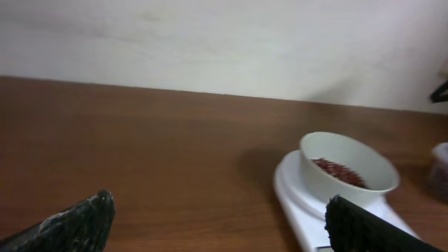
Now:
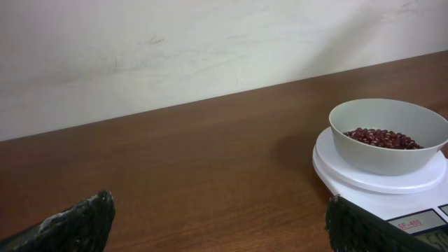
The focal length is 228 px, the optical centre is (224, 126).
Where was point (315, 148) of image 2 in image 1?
[279, 167]
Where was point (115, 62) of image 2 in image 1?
[101, 26]
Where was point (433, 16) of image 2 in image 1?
[399, 79]
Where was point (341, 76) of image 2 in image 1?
[314, 107]
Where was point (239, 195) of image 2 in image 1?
[197, 194]
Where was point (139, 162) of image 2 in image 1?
[100, 136]
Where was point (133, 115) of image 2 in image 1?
[104, 86]
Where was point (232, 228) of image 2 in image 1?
[184, 225]
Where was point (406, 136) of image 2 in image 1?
[358, 175]
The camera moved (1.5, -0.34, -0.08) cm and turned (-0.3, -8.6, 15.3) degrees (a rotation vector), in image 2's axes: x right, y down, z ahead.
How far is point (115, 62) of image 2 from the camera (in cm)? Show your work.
In image 1: (101, 26)
Lens distortion: small
Without the rotation = (101, 26) rotated by (0.3, 8.6, -15.3) degrees = (122, 61)
Disparity in x = 122 − 115 = 7 px, too small to triangulate
Depth ≈ 54.8 cm
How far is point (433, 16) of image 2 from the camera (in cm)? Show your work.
In image 1: (399, 79)
Lens distortion: small
Without the rotation = (399, 79) rotated by (0.3, 8.6, -15.3) degrees = (438, 16)
Disparity in x = 438 − 433 = 5 px, too small to triangulate
Depth ≈ 62.0 cm
